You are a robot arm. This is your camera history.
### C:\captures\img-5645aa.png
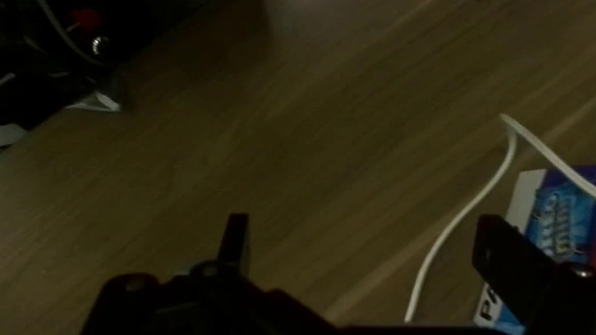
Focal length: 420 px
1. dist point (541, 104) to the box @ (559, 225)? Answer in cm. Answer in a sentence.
Measured in 3D, the distance from point (541, 104) to the box @ (559, 225) is 13.0 cm.
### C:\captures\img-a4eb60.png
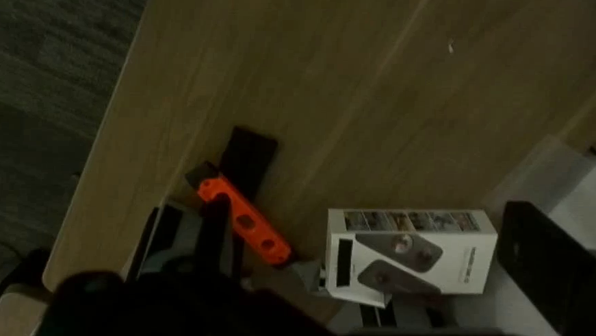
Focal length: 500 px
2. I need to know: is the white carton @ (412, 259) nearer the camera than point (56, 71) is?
yes
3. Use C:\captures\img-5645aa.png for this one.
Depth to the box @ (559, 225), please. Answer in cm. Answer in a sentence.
From where the picture was taken, the box @ (559, 225) is about 33.9 cm away.
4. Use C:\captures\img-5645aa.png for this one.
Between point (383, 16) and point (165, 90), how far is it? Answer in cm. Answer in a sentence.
The straight-line distance between point (165, 90) and point (383, 16) is 21.2 cm.
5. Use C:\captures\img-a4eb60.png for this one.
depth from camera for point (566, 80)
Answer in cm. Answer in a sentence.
Point (566, 80) sits 67.0 cm from the camera.
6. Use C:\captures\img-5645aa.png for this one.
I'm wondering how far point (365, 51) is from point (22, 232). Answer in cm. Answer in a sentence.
The real-world distance between point (22, 232) and point (365, 51) is approximately 34.7 cm.
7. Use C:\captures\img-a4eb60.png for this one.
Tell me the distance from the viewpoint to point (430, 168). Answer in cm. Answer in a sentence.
Point (430, 168) lies at roughly 73.4 cm from the camera.
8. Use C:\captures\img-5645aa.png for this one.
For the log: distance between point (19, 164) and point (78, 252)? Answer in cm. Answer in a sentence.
The direct distance between point (19, 164) and point (78, 252) works out to 9.3 cm.
